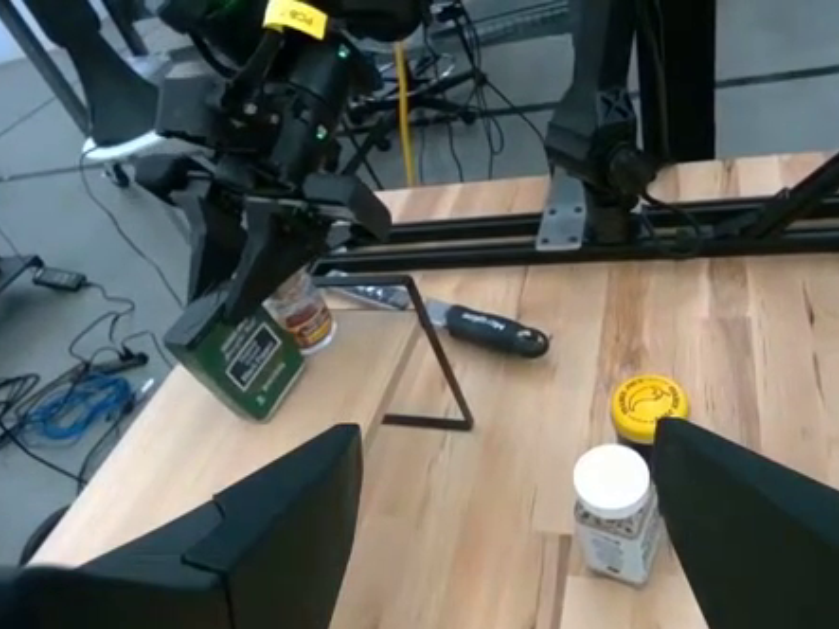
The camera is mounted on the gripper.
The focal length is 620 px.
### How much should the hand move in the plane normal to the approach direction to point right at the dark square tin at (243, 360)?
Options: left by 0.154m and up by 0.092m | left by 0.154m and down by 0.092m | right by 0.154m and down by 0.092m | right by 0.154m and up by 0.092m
left by 0.154m and down by 0.092m

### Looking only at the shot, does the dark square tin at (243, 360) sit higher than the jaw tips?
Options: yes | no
yes

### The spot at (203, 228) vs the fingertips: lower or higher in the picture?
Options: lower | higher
higher

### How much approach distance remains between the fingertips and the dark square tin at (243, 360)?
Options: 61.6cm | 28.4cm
28.4cm

